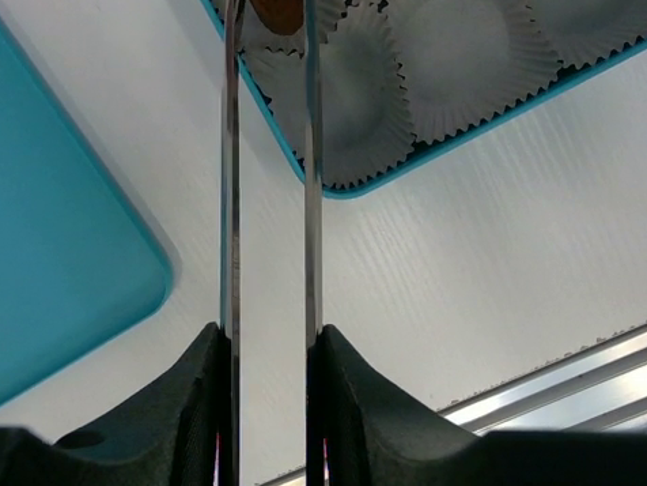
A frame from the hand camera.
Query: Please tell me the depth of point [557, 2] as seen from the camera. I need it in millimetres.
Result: 247 mm.
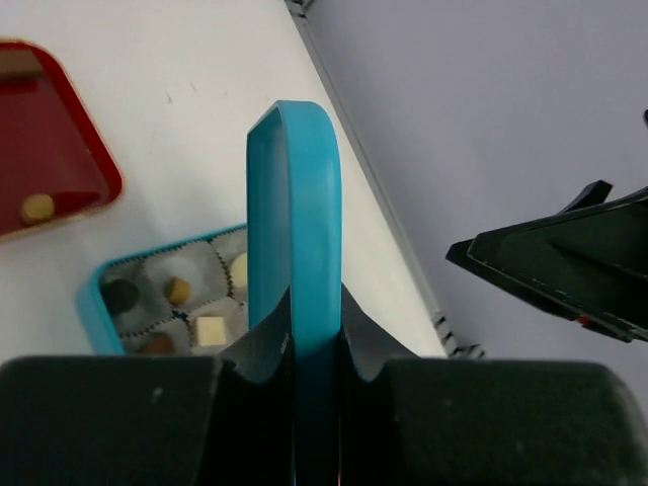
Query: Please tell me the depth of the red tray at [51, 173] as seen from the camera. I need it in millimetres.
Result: 334 mm.
